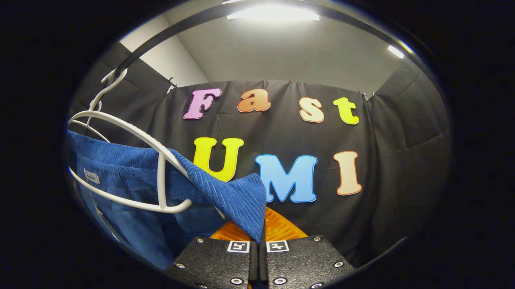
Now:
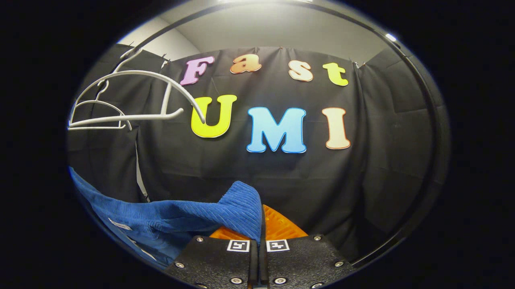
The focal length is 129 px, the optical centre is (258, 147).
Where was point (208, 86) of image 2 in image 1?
[213, 125]
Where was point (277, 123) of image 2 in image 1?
[287, 172]
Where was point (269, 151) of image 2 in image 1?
[277, 201]
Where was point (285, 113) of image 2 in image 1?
[296, 161]
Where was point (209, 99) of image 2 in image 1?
[214, 141]
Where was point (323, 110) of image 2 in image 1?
[335, 156]
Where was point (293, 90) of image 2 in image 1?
[303, 134]
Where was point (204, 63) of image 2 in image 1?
[210, 96]
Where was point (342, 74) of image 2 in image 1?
[352, 110]
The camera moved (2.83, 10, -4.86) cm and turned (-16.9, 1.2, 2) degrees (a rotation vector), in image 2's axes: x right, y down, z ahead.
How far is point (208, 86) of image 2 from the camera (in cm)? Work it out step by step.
In image 1: (213, 125)
Lens distortion: too large to triangulate
Depth ~ 73.0 cm
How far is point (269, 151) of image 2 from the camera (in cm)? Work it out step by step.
In image 1: (277, 201)
Lens distortion: too large to triangulate
Depth ~ 71.4 cm
